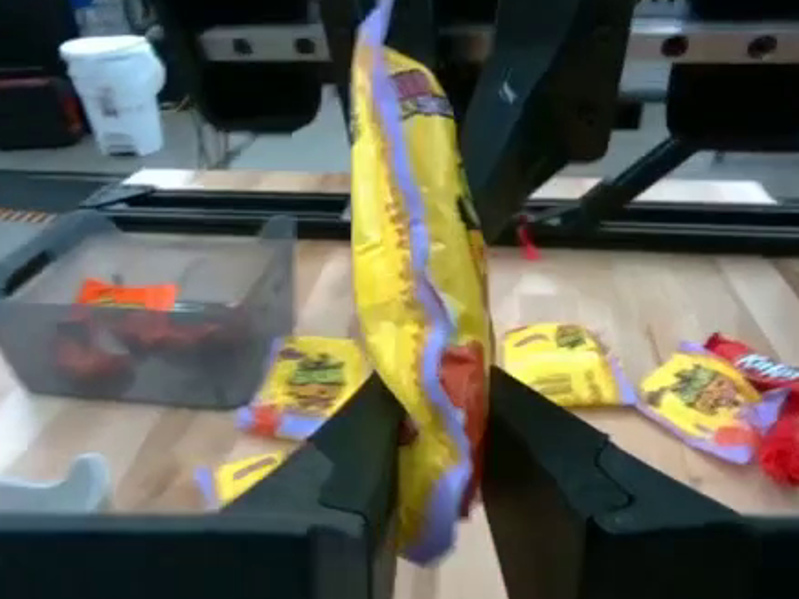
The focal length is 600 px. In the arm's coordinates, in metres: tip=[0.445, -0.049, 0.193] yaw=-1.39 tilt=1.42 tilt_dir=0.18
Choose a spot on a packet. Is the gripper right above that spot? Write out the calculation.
Packet: at (419, 250)
Where the gripper would land: (440, 390)
Offset right in the image ≈ -0.006 m
Offset up in the image ≈ -0.014 m, ignoring height (the point only appears above the landing spot because of the viewpoint)
Image right, in the arm's axes = (cos(yaw), sin(yaw)) = (cos(-1.39), sin(-1.39)) = (0.180, -0.984)
Image up, in the arm's axes = (-sin(yaw), cos(yaw)) = (0.984, 0.180)
Move = offset right * image right + offset up * image up = -0.006 * (0.180, -0.984) + (-0.014) * (0.984, 0.180) = (-0.015, 0.003) m
Target = tip + move = (0.445, -0.049) + (-0.015, 0.003) = (0.430, -0.046) m
Distance to move = sqrt((-0.015)^2 + 0.003^2) = 0.015 m
Lined up (within 0.02 m)? 0.015 < 0.02, so yes
